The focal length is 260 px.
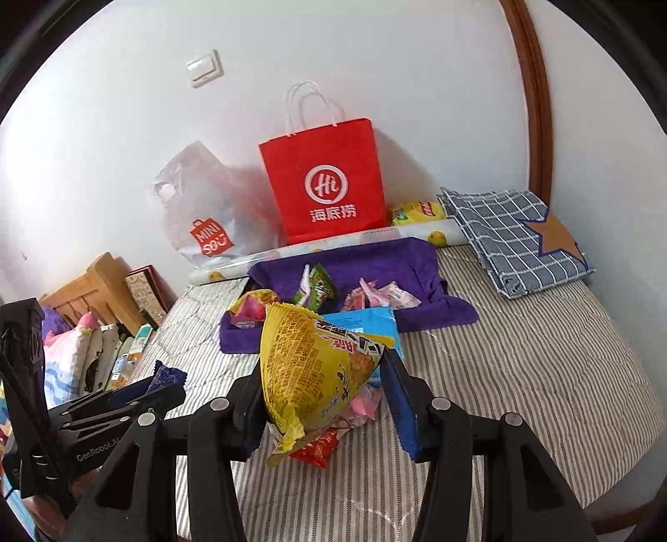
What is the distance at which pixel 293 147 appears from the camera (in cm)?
44.8

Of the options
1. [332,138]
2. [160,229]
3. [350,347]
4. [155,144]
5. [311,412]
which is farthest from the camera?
[160,229]

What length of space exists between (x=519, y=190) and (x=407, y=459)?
0.730 m

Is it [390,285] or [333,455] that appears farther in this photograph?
[390,285]

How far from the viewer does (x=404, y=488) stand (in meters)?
0.183

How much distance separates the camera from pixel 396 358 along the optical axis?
10.6cm

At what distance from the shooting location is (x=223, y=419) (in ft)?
0.228

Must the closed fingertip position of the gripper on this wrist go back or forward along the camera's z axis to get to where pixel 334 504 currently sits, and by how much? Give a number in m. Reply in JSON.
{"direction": "forward", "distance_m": 0.055}

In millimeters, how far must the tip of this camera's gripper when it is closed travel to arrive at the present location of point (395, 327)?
174

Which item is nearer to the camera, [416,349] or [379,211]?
[416,349]

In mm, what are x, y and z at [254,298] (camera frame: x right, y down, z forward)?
(-113, 14, 376)

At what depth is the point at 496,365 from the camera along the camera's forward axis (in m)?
0.266

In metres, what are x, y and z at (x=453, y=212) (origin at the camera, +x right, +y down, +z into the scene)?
(0.270, -0.169, 0.493)

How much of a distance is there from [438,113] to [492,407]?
0.602 meters

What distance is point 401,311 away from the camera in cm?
33.3

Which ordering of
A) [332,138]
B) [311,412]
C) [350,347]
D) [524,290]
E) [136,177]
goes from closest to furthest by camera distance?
[311,412]
[350,347]
[524,290]
[332,138]
[136,177]

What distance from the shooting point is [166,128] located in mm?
484

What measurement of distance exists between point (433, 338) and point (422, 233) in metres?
0.246

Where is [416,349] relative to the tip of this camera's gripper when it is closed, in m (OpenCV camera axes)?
(0.114, 0.043, 0.192)

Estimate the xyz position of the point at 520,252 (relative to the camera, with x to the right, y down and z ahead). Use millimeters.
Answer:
(356, -70, 377)

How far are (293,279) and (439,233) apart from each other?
315 mm

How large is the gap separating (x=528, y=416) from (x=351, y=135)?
521 millimetres

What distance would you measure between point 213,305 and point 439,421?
1.737 ft

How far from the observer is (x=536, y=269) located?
336 millimetres

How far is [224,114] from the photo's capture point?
0.478 m

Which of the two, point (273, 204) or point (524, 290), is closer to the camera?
point (524, 290)

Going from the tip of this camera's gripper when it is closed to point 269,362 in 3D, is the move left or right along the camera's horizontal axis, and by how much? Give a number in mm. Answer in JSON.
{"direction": "left", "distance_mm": 24}
